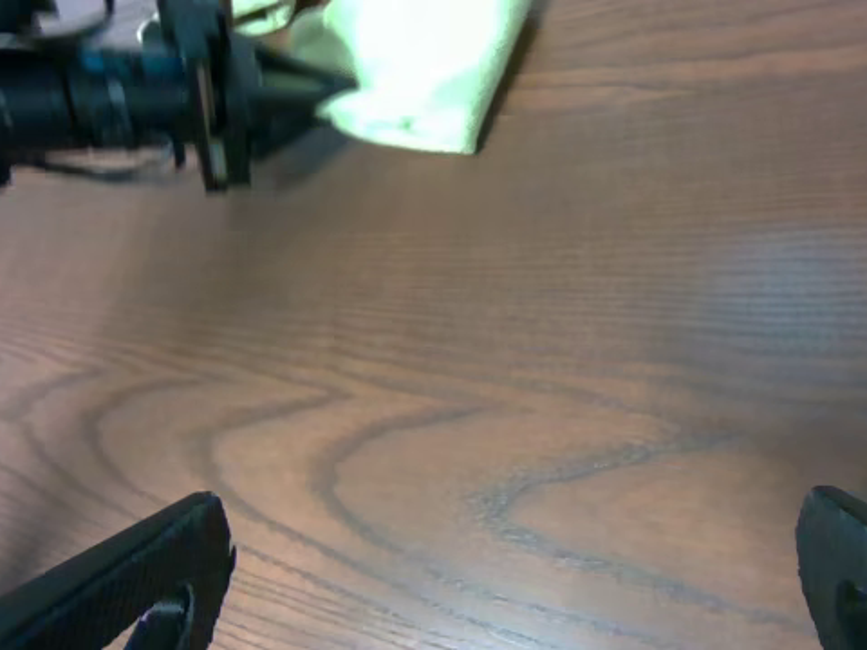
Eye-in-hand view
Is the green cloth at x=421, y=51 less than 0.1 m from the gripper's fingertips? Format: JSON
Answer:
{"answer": false}
